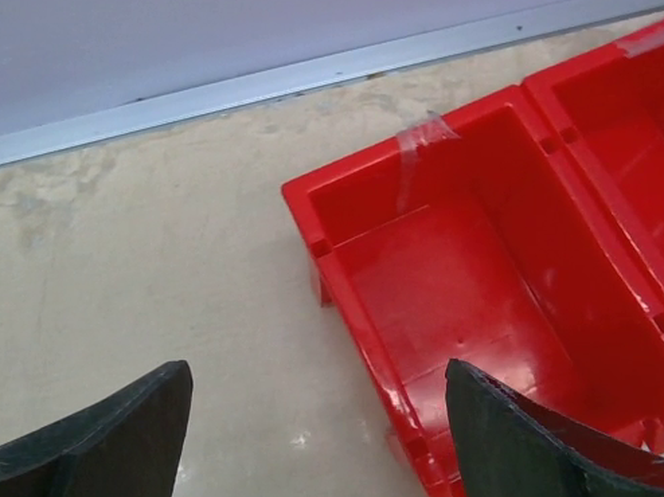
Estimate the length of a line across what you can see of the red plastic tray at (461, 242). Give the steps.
True size ≈ 12.1 cm
Edges: (370, 372), (626, 245)
Size in the image = √((626 − 370)² + (372 − 245)²) = 286 px
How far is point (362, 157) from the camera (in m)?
0.233
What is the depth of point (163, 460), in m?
0.123
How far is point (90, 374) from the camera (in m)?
0.293
